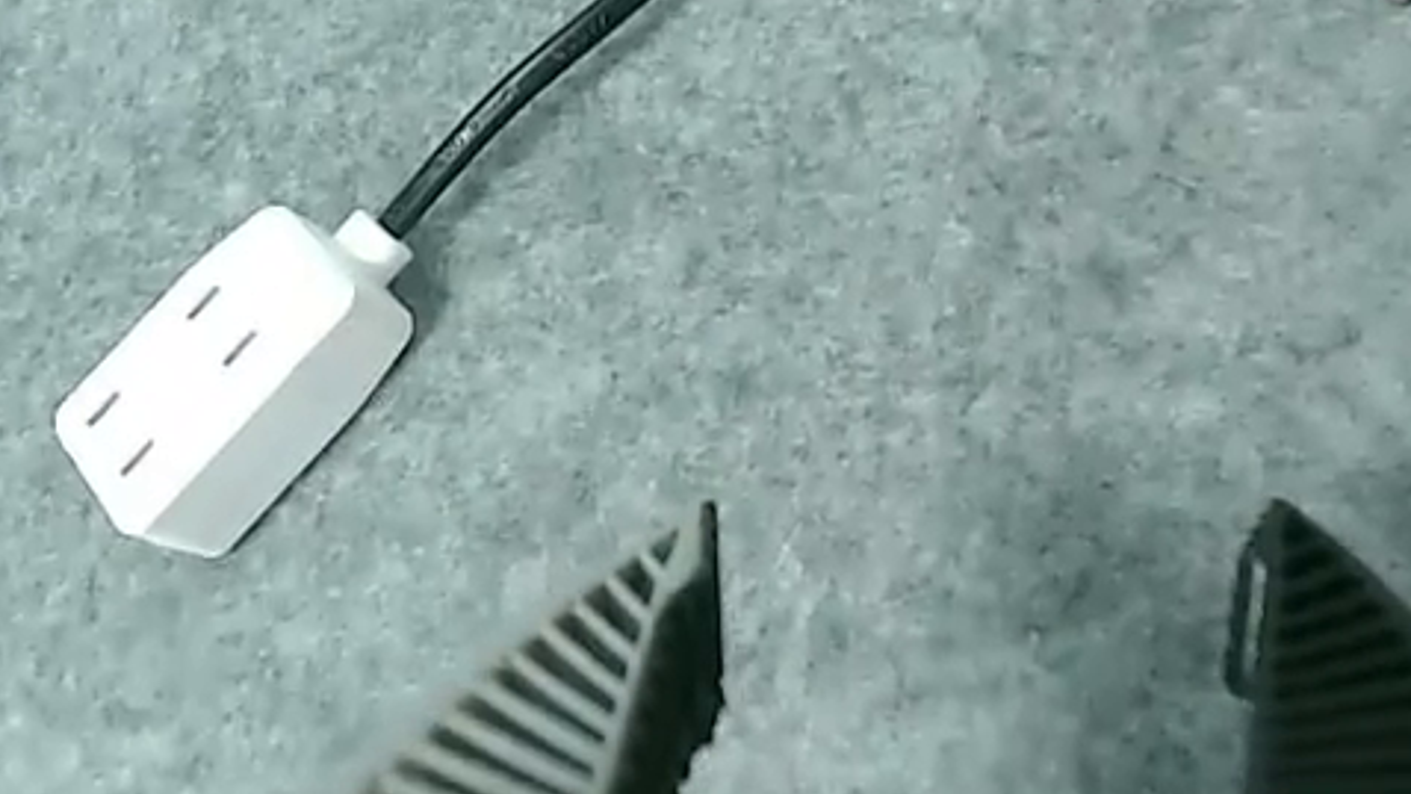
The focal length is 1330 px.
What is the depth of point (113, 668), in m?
0.204
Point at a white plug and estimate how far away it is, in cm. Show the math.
Pixel: (237, 376)
Edge pixels: (109, 516), (378, 226)
Apparent size = √((378 - 109)² + (516 - 226)²) = 396 px
True size ≈ 5.7 cm
Distance from the camera = focal length × true size / apparent size = 1330 × 5.7 / 396 = 19.1 cm
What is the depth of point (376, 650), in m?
0.191
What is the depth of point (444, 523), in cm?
19.5
